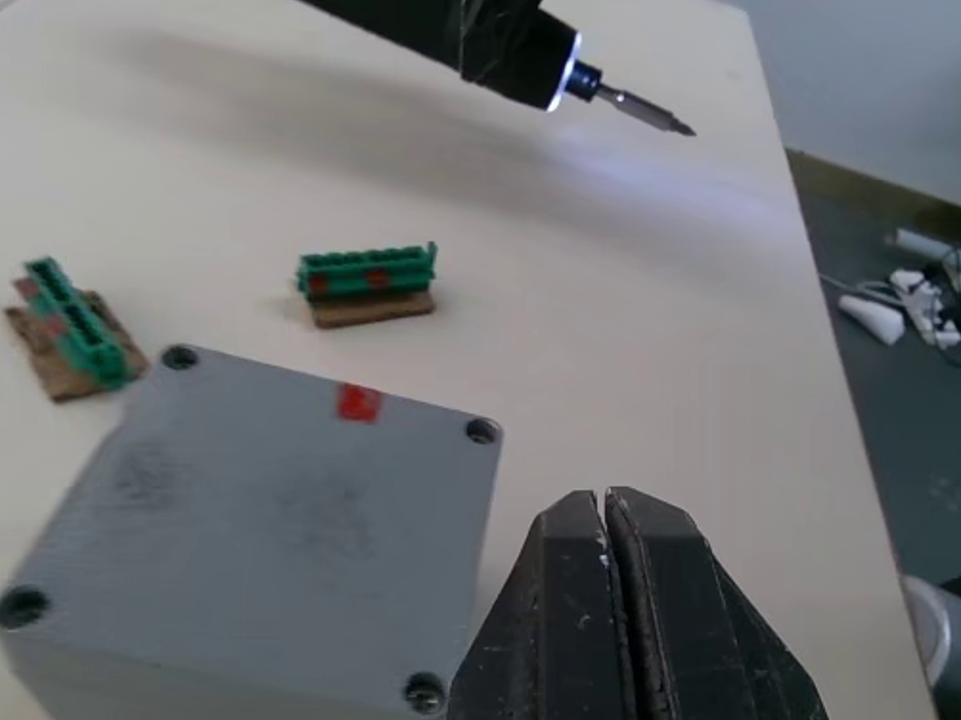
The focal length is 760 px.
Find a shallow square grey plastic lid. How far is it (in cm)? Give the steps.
Location: (249, 537)
Edge pixels: (72, 486), (476, 570)
Apparent size = √((476 - 72)² + (570 - 486)²) = 413 px
Real size ≈ 6.8 cm
Depth = focal length × real size / apparent size = 760 × 6.8 / 413 = 12.5 cm
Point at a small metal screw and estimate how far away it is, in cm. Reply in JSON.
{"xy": [180, 359], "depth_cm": 14.8}
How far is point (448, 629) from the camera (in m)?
0.122
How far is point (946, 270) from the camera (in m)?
1.503
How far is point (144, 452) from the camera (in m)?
0.130
